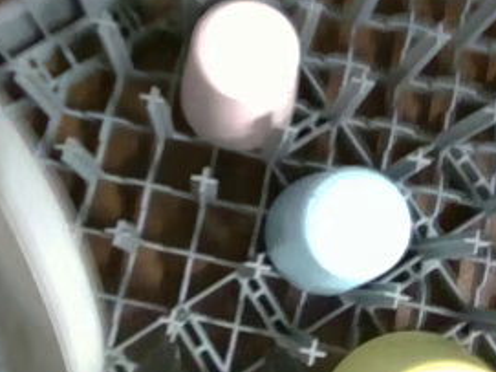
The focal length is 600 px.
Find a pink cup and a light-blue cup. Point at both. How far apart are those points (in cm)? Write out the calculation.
Pink cup: at (240, 81), depth ≈ 31.9 cm
Light-blue cup: at (337, 218), depth ≈ 30.2 cm
Difference across the image ≈ 8.7 cm
Depth difference = 31.9 − 30.2 = 1.7 cm
Distance = √(difference across the image² + depth difference²) = √(8.7² + 1.7²) = 8.9 cm
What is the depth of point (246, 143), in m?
0.38
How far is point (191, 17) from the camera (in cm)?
38.9
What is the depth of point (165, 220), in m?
0.40
